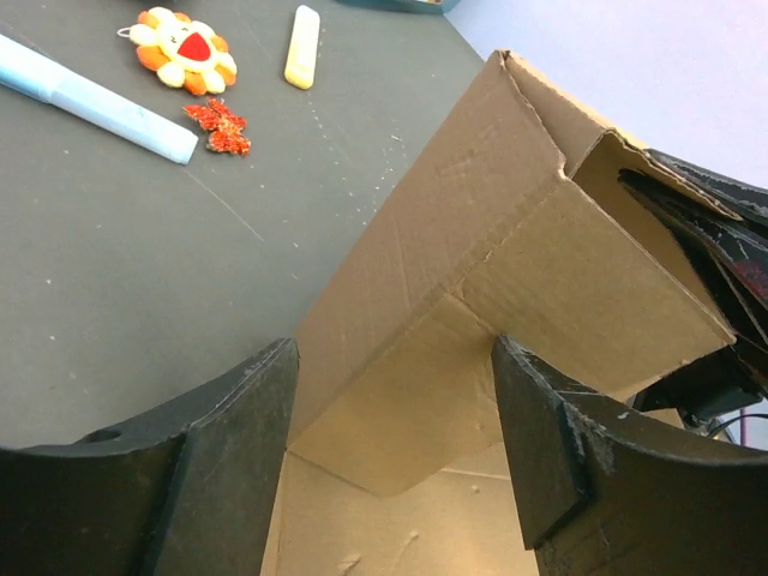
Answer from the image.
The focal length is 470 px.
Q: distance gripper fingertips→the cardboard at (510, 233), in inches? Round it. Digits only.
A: 2
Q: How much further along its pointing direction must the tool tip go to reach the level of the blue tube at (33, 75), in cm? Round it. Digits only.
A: 16
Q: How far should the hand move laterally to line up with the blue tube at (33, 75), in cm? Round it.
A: left 19
